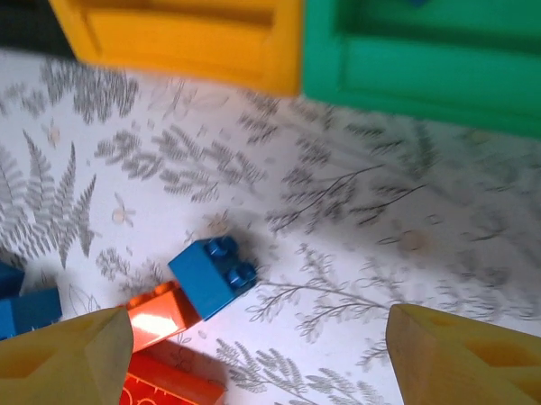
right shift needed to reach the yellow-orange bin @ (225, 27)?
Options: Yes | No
No
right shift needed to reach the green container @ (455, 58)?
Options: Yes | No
Yes
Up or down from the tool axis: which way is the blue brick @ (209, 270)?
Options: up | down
down
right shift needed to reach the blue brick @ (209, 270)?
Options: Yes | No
No
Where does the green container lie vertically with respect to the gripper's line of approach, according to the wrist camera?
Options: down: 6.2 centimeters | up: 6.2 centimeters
up: 6.2 centimeters
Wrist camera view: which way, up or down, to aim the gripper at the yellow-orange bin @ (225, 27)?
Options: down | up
up
